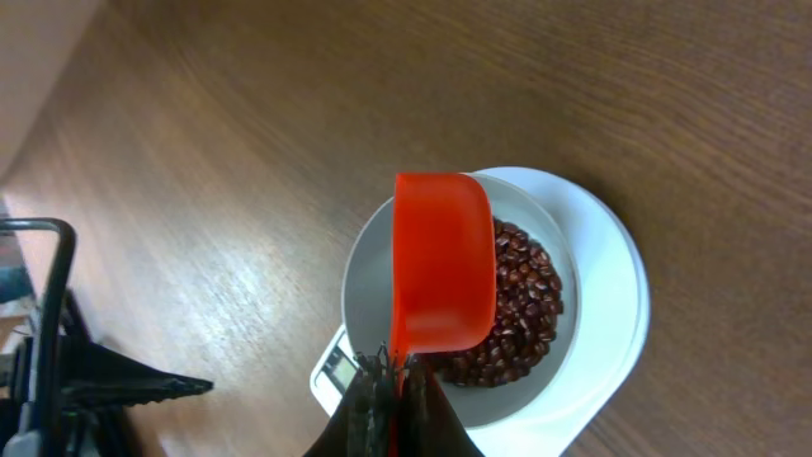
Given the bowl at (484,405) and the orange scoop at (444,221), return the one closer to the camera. orange scoop
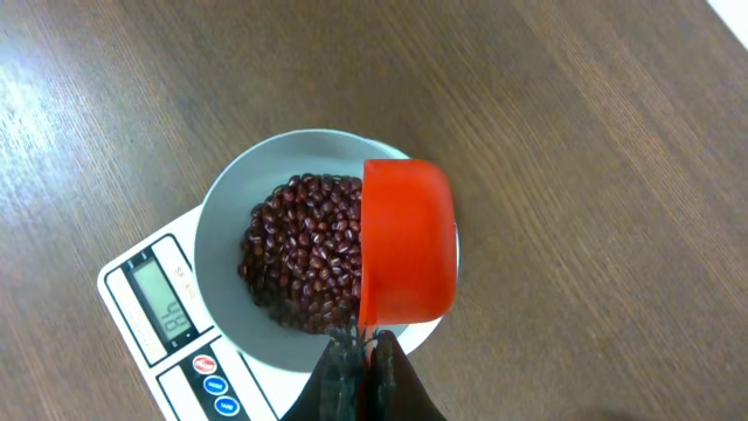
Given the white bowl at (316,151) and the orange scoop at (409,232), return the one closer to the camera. orange scoop
